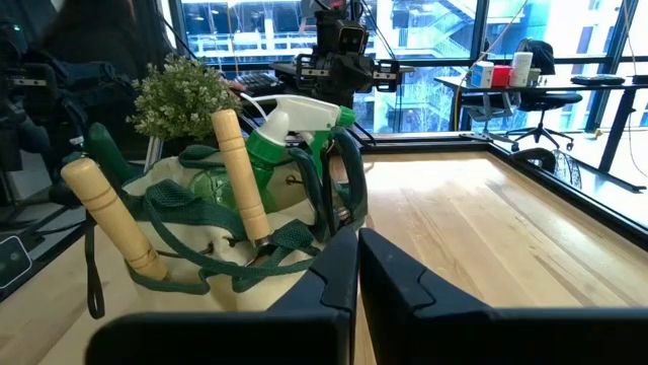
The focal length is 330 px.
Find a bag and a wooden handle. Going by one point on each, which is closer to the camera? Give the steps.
Bag: pixel (174, 198), depth ≈ 23.8 cm
Wooden handle: pixel (84, 177), depth ≈ 17.7 cm
Compare the depths: 17.7 < 23.8
Closer to the camera: wooden handle
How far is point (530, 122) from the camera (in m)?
3.49
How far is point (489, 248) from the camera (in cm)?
40.1
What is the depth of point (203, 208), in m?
0.24
